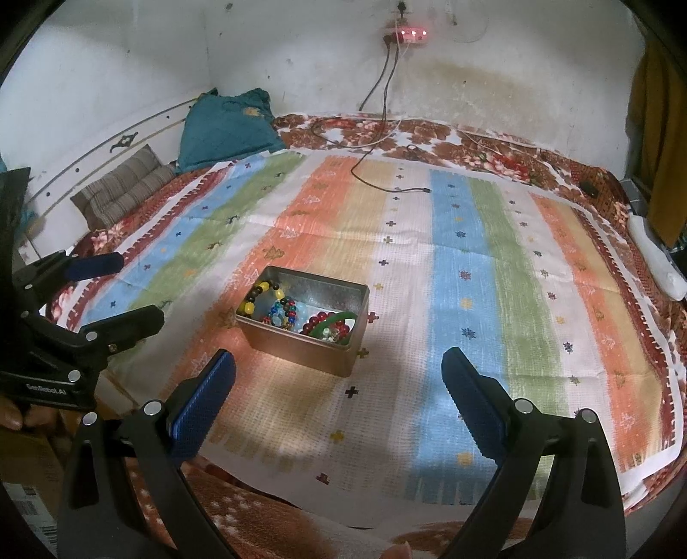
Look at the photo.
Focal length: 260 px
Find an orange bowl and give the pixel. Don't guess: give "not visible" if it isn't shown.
not visible
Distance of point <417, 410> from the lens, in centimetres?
That's 25.8 cm.
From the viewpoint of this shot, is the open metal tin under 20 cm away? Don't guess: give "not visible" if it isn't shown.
No.
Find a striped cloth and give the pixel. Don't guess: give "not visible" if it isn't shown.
<472, 301>
